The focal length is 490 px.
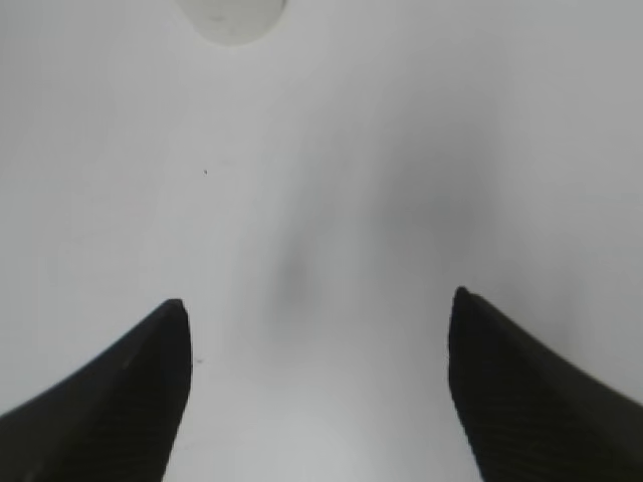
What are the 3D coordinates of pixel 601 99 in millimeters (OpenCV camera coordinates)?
(135, -60, 241)

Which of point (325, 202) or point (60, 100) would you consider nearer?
point (325, 202)

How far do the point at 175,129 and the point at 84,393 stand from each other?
0.667 ft

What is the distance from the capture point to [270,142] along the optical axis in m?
0.254

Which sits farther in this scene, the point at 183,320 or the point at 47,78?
the point at 47,78

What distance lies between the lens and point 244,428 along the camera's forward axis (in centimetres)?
21.7

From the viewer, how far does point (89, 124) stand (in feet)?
0.876

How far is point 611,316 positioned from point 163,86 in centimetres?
24.6

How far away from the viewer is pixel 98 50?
0.281 m

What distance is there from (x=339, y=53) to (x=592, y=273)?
164 millimetres

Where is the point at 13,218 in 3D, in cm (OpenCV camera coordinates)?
(-15.9, -0.2, 25.5)

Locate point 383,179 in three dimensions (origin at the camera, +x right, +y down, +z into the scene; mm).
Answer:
(29, -21, 241)

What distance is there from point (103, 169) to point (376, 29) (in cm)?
16.2

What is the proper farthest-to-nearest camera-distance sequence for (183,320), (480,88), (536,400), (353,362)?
(480,88)
(353,362)
(183,320)
(536,400)

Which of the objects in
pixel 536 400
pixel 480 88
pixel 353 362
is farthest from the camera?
pixel 480 88

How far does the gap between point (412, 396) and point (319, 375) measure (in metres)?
0.041

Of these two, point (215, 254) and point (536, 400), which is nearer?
point (536, 400)

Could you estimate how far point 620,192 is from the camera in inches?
8.95

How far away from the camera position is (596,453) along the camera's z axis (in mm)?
66

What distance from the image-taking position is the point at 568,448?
72mm

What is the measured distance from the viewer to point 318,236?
0.776 ft

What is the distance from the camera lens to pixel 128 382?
0.084m

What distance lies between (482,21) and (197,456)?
0.832ft
